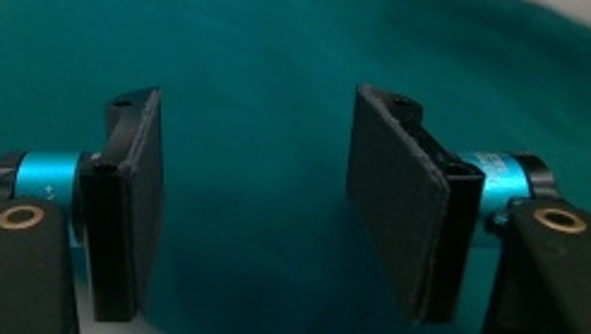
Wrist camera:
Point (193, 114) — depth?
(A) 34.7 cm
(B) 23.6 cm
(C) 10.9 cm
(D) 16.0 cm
D
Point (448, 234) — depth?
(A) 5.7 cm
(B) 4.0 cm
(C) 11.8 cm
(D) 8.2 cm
D
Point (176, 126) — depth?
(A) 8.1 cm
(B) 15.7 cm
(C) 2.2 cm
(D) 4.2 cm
B
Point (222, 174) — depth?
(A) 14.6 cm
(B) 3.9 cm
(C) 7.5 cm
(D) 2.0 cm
A
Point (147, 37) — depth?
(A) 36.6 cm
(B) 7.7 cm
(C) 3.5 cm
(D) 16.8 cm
D
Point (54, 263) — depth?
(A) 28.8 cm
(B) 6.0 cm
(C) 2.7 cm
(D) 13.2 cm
B
